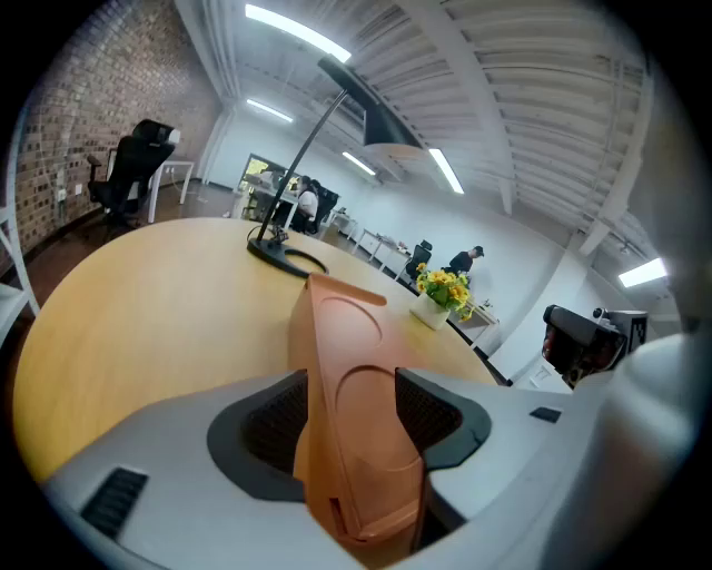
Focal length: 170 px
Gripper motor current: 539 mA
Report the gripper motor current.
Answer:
539 mA
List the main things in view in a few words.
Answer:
Table, desk lamp, potted flowers, orange-brown tray-like object, gripper, office chairs, people
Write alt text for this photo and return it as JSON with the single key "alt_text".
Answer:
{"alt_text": "Fisheye view of a gripper holding an orange-brown plastic piece at a wooden table with a black lamp and yellow flowers in an office"}
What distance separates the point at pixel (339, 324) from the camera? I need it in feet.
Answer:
Looks like 0.6 feet.
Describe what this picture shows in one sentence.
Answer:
A gripper holds an orange-brown plastic object over a round wooden table with a black lamp and potted yellow flowers, in an office where people are working in the background.
